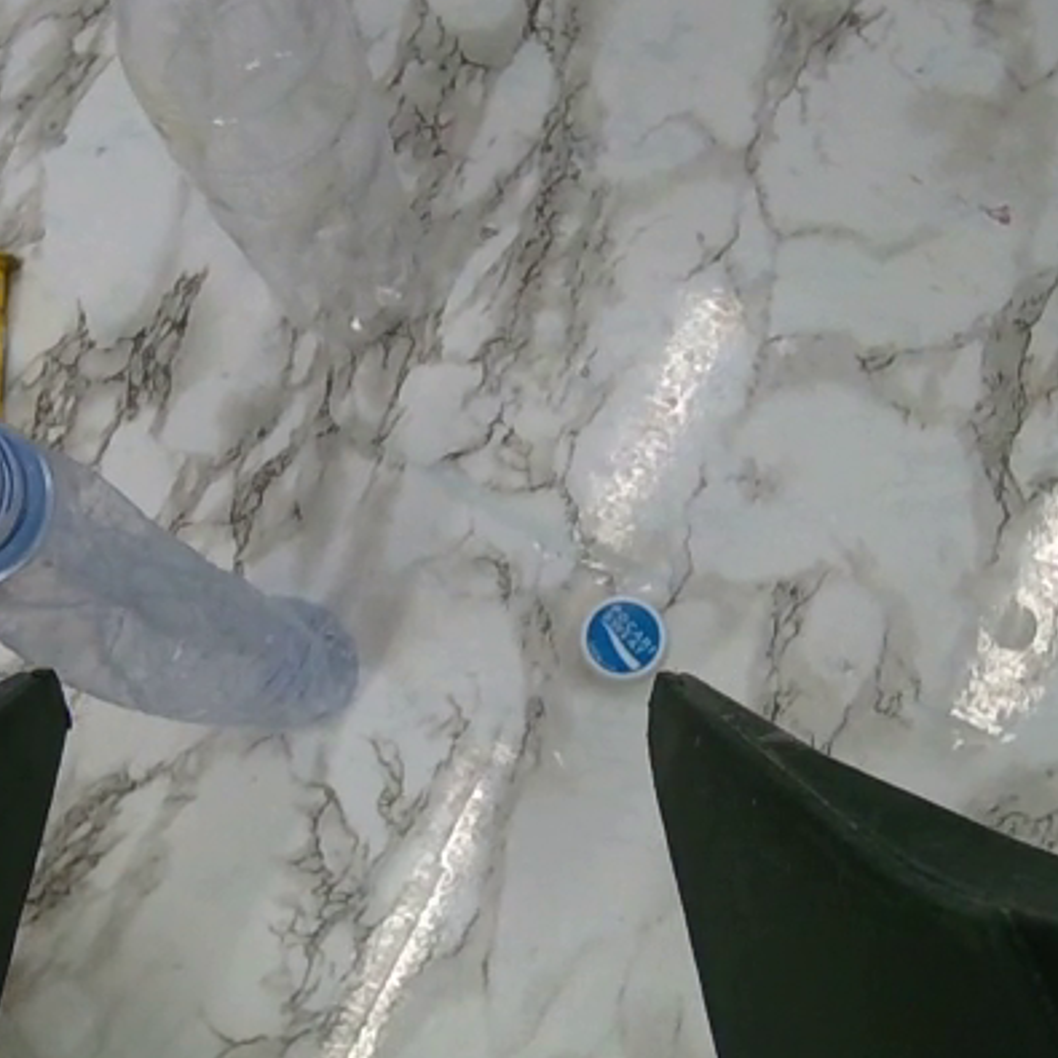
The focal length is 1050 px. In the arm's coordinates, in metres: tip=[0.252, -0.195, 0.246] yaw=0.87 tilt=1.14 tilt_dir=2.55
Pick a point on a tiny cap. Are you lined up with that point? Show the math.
Tiny cap: pixel (622, 638)
Going straight down, the gripper lands at: (527, 776)
Offset right in the image ≈ 0.036 m
Offset up in the image ≈ 0.045 m
Image right, in the arm's axes = (cos(yaw), sin(yaw)) = (cos(0.87), sin(0.87)) = (0.645, 0.764)
Image up, in the arm's axes = (-sin(yaw), cos(yaw)) = (-0.764, 0.645)
Move = offset right × image right + offset up × image up = 0.036 × (0.645, 0.764) + 0.045 × (-0.764, 0.645) = (-0.011, 0.057) m
Target = tip + move = (0.252, -0.195) + (-0.011, 0.057) = (0.241, -0.138) m
Length of the move = √((-0.011)² + 0.057²) = 0.058 m
Lined up (within 0.02 m)? 0.058 ≥ 0.02, so no
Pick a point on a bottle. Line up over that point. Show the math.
Bottle: pixel (237, 36)
Going straight down, the gripper lands at: (527, 776)
Offset right in the image ≈ -0.048 m
Offset up in the image ≈ 0.174 m
Image right, in the arm's axes = (cos(yaw), sin(yaw)) = (cos(0.87), sin(0.87)) = (0.645, 0.764)
Image up, in the arm's axes = (-sin(yaw), cos(yaw)) = (-0.764, 0.645)
Move = offset right × image right + offset up × image up = -0.048 × (0.645, 0.764) + 0.174 × (-0.764, 0.645) = (-0.164, 0.076) m
Target = tip + move = (0.252, -0.195) + (-0.164, 0.076) = (0.088, -0.119) m
Length of the move = √((-0.164)² + 0.076²) = 0.181 m
Lined up before the move (within 0.02 m)? 0.181 ≥ 0.02, so no
